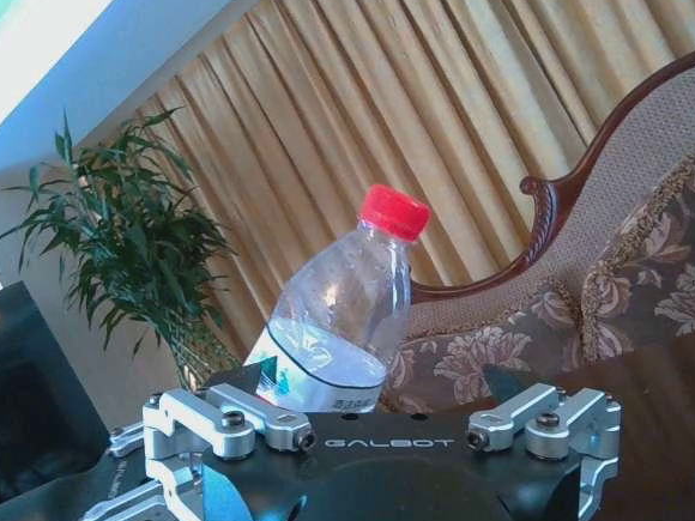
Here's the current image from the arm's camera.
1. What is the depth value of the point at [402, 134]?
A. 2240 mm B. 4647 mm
A. 2240 mm
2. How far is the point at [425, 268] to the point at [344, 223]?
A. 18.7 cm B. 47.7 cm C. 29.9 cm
B. 47.7 cm
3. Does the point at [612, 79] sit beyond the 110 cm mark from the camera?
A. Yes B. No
A. Yes
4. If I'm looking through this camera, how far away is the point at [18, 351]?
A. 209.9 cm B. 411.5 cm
A. 209.9 cm
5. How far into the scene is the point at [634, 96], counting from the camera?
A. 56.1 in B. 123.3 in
A. 56.1 in
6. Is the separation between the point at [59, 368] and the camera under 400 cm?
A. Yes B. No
A. Yes
